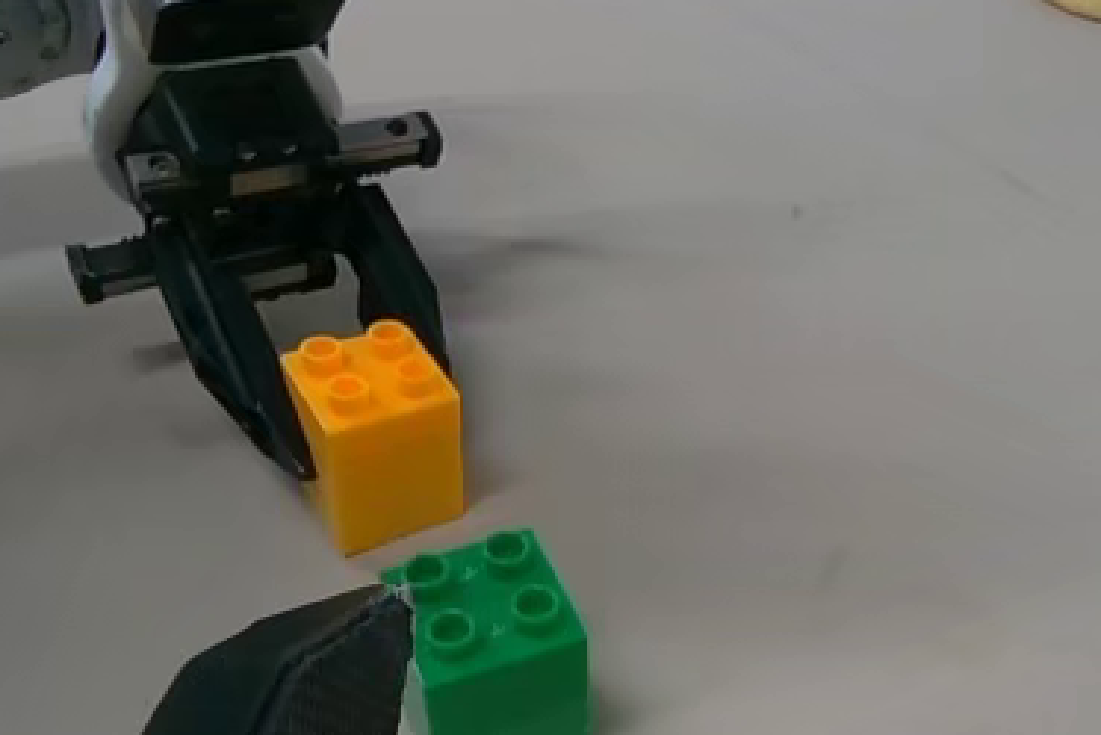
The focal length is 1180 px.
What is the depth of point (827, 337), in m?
0.340
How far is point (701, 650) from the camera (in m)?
0.248
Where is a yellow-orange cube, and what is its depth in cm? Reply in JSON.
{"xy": [382, 414], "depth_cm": 24.7}
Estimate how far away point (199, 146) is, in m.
0.267
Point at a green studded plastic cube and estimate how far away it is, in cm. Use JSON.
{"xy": [500, 665], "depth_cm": 20.1}
